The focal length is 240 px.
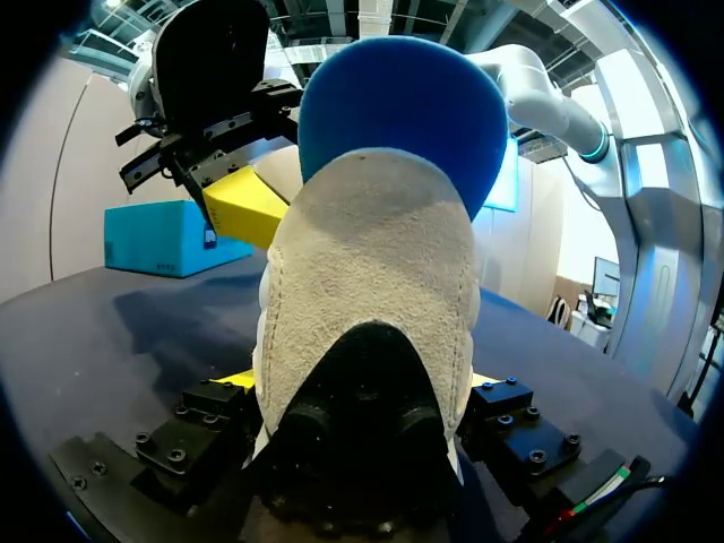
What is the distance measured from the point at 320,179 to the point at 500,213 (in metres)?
2.396

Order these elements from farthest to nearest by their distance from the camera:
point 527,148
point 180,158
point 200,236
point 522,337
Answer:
point 527,148, point 200,236, point 522,337, point 180,158

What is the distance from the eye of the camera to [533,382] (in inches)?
5.90

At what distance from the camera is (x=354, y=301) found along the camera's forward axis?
0.058 metres

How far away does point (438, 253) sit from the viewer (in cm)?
6.2

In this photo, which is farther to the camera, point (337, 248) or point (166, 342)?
point (166, 342)

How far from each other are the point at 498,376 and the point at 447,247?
16.7 centimetres

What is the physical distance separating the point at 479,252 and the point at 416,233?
2266mm

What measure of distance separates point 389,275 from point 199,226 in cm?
46.4

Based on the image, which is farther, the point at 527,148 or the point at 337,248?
the point at 527,148

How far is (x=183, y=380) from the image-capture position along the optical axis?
0.388ft

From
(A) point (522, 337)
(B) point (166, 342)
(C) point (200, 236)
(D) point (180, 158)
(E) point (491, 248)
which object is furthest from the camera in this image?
(E) point (491, 248)

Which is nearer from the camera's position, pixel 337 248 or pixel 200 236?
pixel 337 248

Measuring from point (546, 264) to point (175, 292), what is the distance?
10.211 feet

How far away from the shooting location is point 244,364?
157 millimetres

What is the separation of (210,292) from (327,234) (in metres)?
0.322

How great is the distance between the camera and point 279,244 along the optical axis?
0.065 meters

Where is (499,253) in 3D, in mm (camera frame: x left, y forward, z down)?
(-1359, 2047, -224)

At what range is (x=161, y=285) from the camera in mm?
288

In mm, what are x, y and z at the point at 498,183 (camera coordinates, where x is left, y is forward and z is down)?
(-1103, 1577, -743)

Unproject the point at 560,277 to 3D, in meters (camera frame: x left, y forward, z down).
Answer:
(-2.446, 2.162, 0.010)

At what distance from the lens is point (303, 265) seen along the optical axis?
0.062 m

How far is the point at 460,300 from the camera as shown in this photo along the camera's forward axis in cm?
6.3
